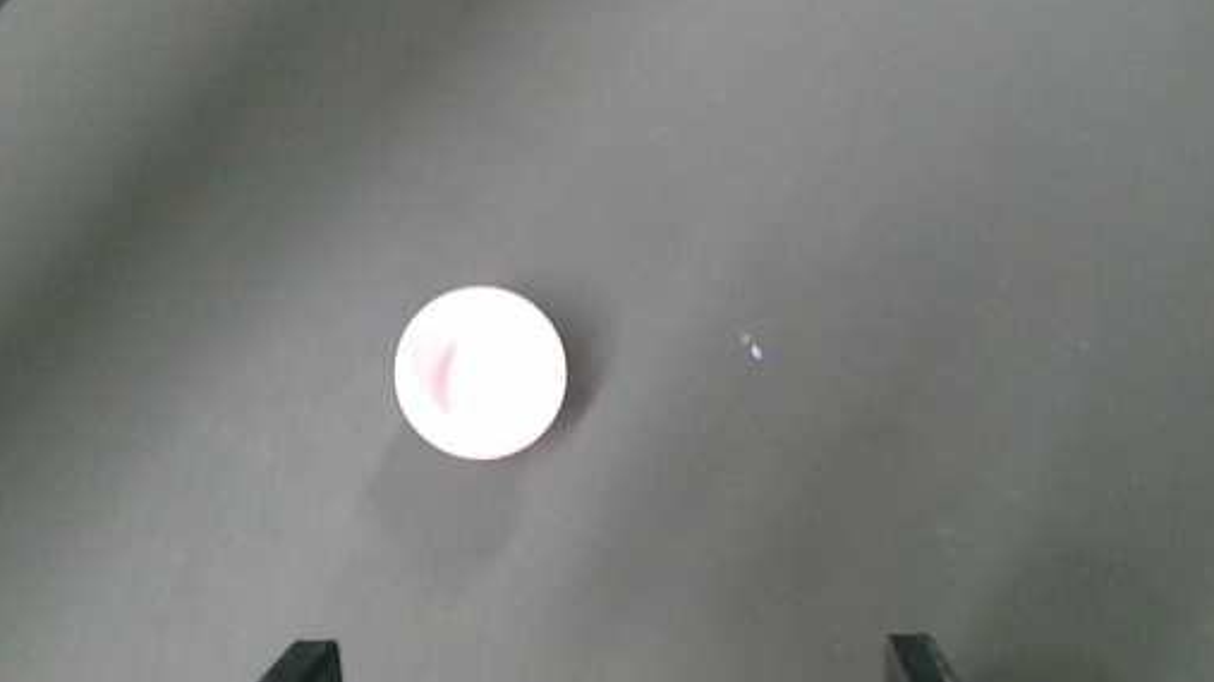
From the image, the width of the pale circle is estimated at 7.9 centimeters.
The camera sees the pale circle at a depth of 48.6 centimeters.
